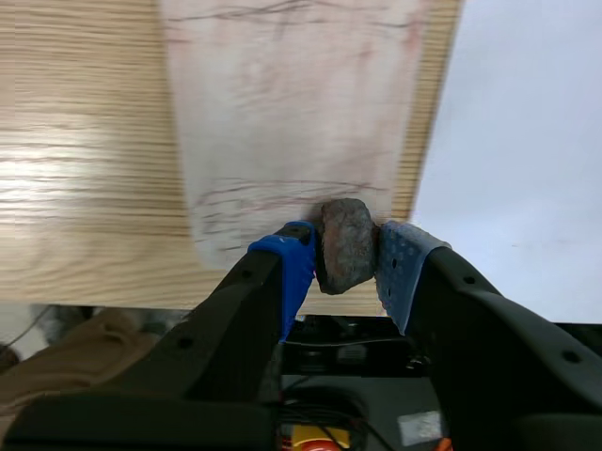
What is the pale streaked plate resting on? The pale streaked plate is on a light wood-grain tabletop.
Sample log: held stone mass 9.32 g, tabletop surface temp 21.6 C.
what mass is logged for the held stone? 9.32 g
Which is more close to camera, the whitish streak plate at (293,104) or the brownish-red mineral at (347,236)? The whitish streak plate
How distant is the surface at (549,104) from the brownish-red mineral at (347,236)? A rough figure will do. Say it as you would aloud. Eight centimetres
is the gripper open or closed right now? Closed on an object
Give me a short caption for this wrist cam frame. Gripper holding a reddish-brown stone by a streaked plate
